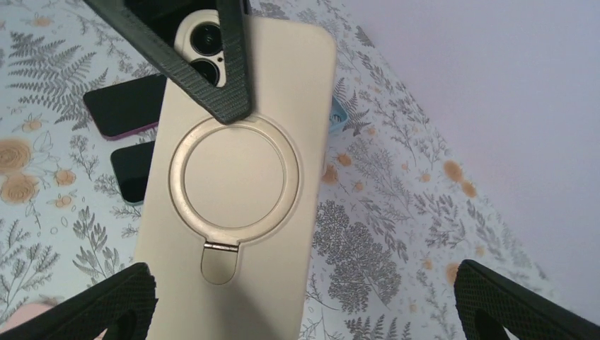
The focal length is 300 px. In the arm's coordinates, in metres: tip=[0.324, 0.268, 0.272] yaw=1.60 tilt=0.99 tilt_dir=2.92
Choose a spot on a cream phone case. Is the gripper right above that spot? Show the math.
Cream phone case: pixel (228, 226)
Spot straight below the gripper: (276, 294)
Gap right in the image ≈ -0.023 m
Gap up in the image ≈ 0.027 m
Image right, in the arm's axes = (cos(yaw), sin(yaw)) = (cos(1.60), sin(1.60)) = (-0.029, 1.000)
Image up, in the arm's axes = (-sin(yaw), cos(yaw)) = (-1.000, -0.029)
Move = gap right · image right + gap up · image up = -0.023 · (-0.029, 1.000) + 0.027 · (-1.000, -0.029) = (-0.026, -0.024) m
New position = tip + move = (0.324, 0.268) + (-0.026, -0.024) = (0.298, 0.244) m
Distance to move = √((-0.026)² + (-0.024)²) = 0.035 m
Lined up (within 0.02 m)? 0.035 ≥ 0.02, so no
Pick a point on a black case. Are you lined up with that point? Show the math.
Black case: pixel (144, 19)
Spot straight below the gripper: (276, 294)
Gap right in the image ≈ -0.071 m
Gap up in the image ≈ 0.100 m
Image right, in the arm's axes = (cos(yaw), sin(yaw)) = (cos(1.60), sin(1.60)) = (-0.029, 1.000)
Image up, in the arm's axes = (-sin(yaw), cos(yaw)) = (-1.000, -0.029)
Move = gap right · image right + gap up · image up = -0.071 · (-0.029, 1.000) + 0.100 · (-1.000, -0.029) = (-0.098, -0.074) m
New position = tip + move = (0.324, 0.268) + (-0.098, -0.074) = (0.226, 0.194) m
Distance to move = √((-0.098)² + (-0.074)²) = 0.123 m
Lined up (within 0.02 m)? 0.123 ≥ 0.02, so no
